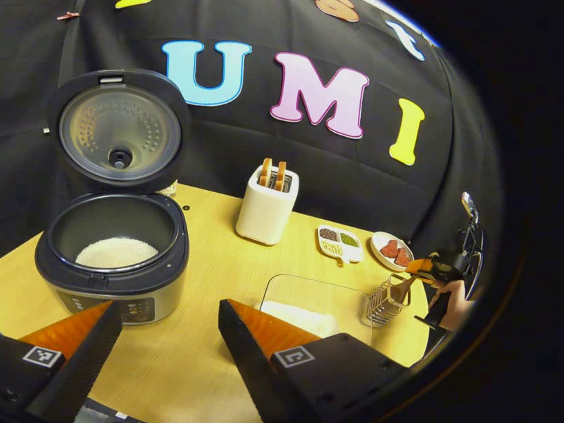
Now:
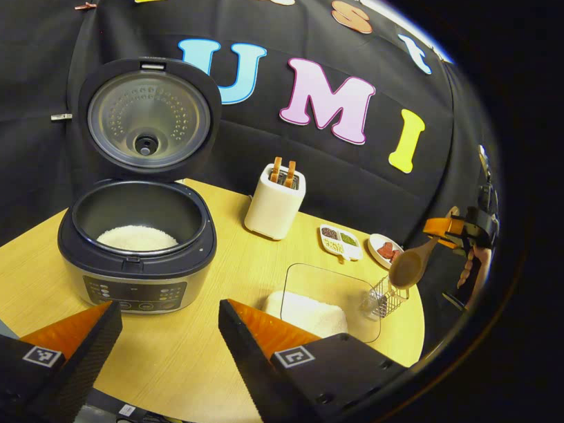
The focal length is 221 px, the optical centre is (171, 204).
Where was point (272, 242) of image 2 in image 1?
[265, 247]
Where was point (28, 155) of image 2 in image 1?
[24, 168]
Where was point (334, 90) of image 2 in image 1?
[325, 83]
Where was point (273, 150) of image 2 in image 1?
[267, 149]
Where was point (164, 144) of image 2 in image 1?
[139, 157]
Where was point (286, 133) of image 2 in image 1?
[279, 131]
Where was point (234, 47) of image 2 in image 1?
[218, 46]
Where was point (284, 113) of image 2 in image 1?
[275, 111]
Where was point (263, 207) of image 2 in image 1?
[253, 212]
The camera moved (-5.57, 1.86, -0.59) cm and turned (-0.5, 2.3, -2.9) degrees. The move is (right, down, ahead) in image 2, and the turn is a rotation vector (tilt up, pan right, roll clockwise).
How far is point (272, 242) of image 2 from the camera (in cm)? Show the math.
Same point in image 1: (265, 247)
Lens distortion: too large to triangulate
Depth by eye ~ 54.4 cm
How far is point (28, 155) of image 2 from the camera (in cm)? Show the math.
Same point in image 1: (24, 168)
Lens distortion: too large to triangulate
Depth by eye ~ 76.2 cm
